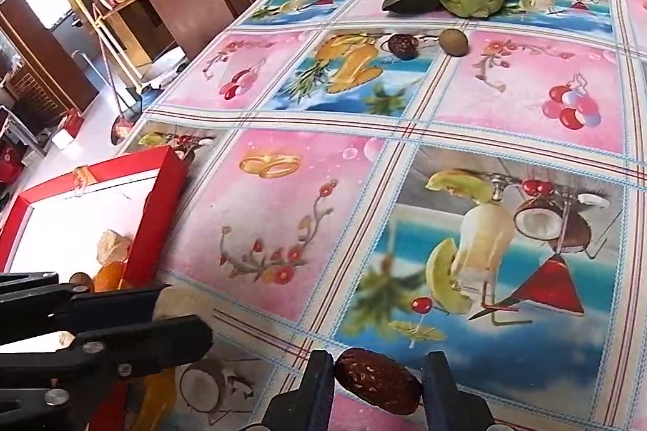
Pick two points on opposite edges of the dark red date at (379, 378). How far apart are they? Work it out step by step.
Actual size ≈ 1.6 cm
Opposite edges: (367, 402), (390, 358)
Size in pixels = √((390 − 367)² + (402 − 358)²) = 50 px
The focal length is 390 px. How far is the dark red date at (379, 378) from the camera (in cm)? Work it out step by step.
Depth = focal length × actual size ÷ size in pixels = 390 × 1.6 ÷ 50 = 12.5 cm
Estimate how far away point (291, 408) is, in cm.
9.0
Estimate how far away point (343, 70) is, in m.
0.289
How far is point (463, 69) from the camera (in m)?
0.255
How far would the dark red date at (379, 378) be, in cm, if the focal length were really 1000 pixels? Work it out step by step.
Depth = focal length × actual size ÷ size in pixels = 1000 × 1.6 ÷ 50 = 32.0 cm
